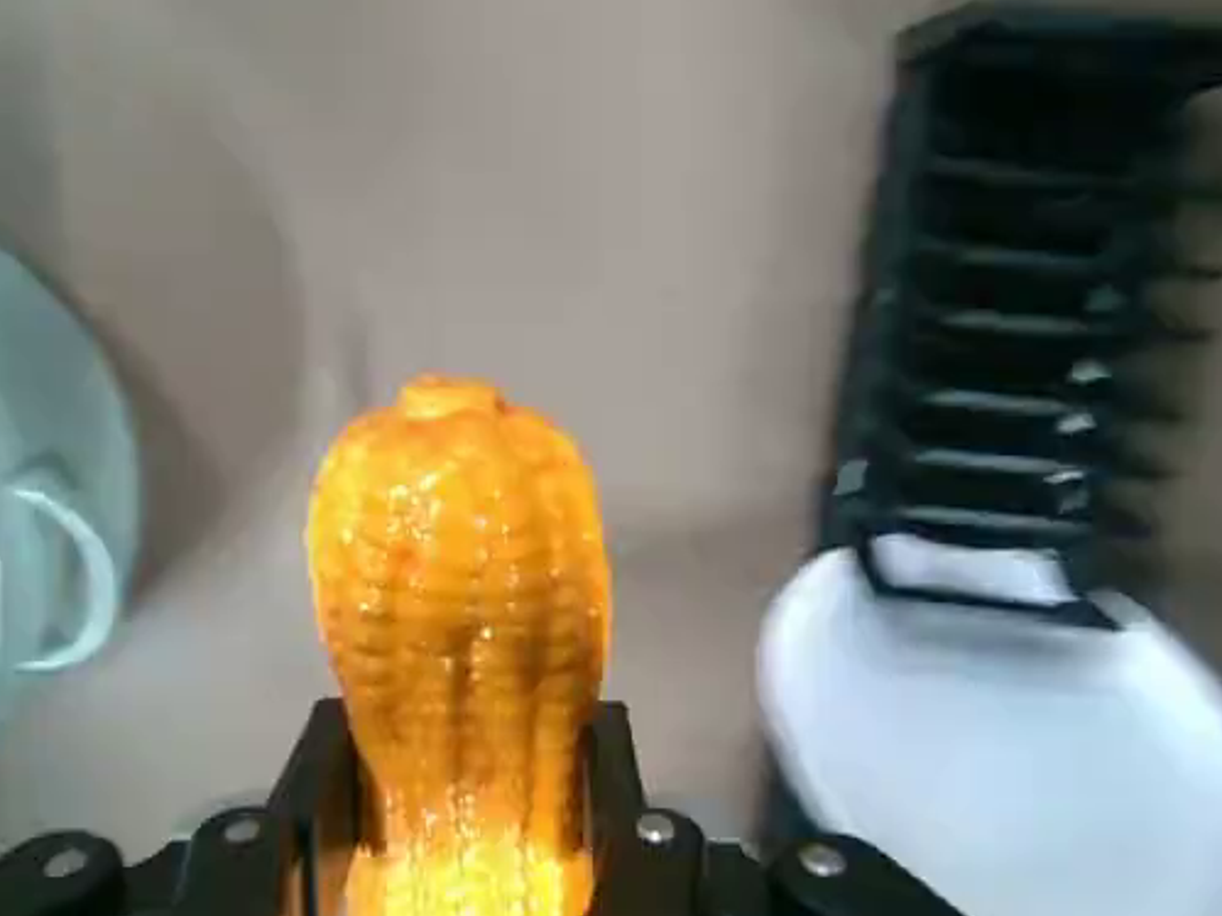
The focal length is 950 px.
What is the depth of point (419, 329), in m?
0.435
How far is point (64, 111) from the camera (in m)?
0.417
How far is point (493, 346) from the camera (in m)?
0.435
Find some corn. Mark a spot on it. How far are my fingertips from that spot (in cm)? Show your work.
Where the fingertips would meet: at (475, 743), depth ≈ 15.6 cm
Corn: at (456, 552), depth ≈ 12.1 cm
Ahead = object depth − fingertip depth = 12.1 − 15.6 = -3.5 cm
Right of the fingertips ≈ 0.0 cm
Down from the fingertips ≈ -3.6 cm
Straight-line distance = √(ahead² + right² + down²) = √((-3.5)² + 0.0² + (-3.6)²) = 5.0 cm
